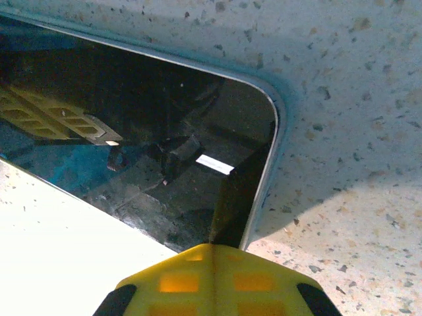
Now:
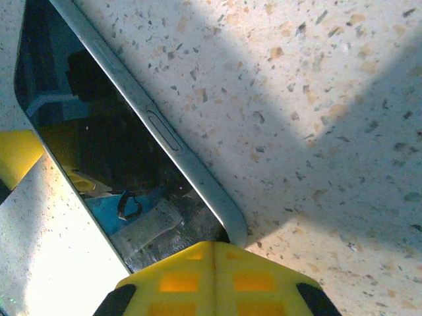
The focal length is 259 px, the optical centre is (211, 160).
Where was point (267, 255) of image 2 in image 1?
[302, 233]
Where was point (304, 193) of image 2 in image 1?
[358, 174]
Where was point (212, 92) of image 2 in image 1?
[271, 59]
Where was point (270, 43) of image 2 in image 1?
[357, 11]
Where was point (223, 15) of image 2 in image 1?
out of view
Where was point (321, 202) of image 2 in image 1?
[374, 183]
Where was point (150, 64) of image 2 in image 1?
[187, 14]
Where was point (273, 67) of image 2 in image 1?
[353, 40]
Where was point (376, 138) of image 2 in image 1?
out of view
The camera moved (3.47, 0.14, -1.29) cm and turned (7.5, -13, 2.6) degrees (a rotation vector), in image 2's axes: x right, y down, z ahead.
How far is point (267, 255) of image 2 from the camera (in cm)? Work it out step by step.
Same point in image 1: (302, 233)
Lens distortion: small
With the camera's turn undone = (302, 233) rotated by (-7.5, 13, -2.6) degrees = (387, 277)
Shift in x = 387 - 267 = 120 px
Pixels from centre = 387 - 211 = 176 px
Depth = (focal length * move right - pixels from centre * move ahead) / shift = (259 * 3.47 - 176 * (-1.29)) / 120 = (898.73 - (-227.04)) / 120 = 1125.77 / 120 = 9.4 cm
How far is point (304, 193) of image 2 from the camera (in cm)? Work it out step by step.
Same point in image 1: (358, 174)
Lens distortion: small
With the camera's turn undone = (358, 174) rotated by (-7.5, 13, -2.6) degrees = (454, 205)
Shift in x = 454 - 304 = 150 px
Pixels from centre = 454 - 211 = 243 px
Depth = (focal length * move right - pixels from centre * move ahead) / shift = (259 * 3.47 - 243 * (-1.29)) / 150 = (898.73 - (-313.47)) / 150 = 1212.2 / 150 = 8.1 cm
